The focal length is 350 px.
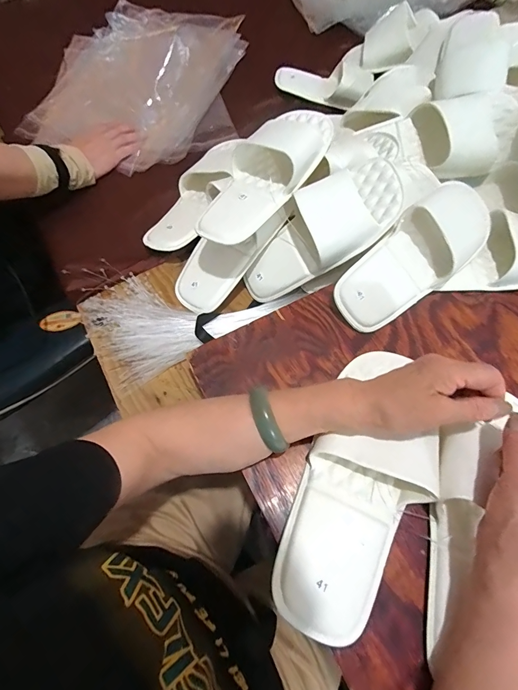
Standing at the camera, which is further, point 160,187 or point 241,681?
point 160,187

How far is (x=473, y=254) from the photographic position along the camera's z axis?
17.47 inches

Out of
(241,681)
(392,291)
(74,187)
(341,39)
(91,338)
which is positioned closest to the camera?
(241,681)

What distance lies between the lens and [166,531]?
0.472 metres

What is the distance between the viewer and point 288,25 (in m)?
0.877

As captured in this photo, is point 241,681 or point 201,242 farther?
point 201,242

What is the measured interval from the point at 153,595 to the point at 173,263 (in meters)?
0.427

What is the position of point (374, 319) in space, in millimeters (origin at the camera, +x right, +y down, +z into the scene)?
(139, -30, 421)

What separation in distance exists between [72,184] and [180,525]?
1.839 feet

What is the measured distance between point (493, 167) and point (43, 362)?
2.692 ft

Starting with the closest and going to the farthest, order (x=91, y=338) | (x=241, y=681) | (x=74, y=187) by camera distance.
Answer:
(x=241, y=681)
(x=91, y=338)
(x=74, y=187)

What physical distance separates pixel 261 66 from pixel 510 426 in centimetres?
89.6

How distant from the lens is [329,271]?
463mm

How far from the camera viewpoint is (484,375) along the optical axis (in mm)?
285

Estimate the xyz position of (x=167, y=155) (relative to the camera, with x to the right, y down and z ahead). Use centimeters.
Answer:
(-17.1, -35.1, 64.9)

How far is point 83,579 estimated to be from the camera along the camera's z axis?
0.247 metres

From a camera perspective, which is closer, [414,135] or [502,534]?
[502,534]

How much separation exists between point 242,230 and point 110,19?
0.727 metres

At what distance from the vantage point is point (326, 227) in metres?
0.432

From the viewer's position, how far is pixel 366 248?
43.3 cm

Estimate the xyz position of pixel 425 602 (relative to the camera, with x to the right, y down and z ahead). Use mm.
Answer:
(146, 225, 306)

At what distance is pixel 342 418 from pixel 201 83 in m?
0.727

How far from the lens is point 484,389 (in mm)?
290
